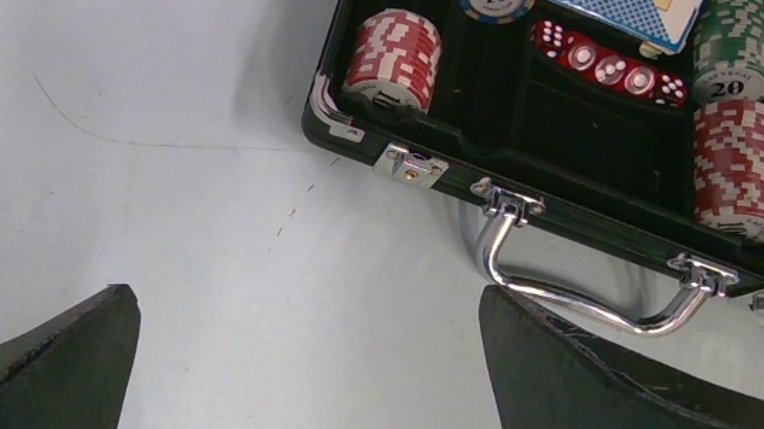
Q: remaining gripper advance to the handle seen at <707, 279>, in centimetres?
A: 7.9
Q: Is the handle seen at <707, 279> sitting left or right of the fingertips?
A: right
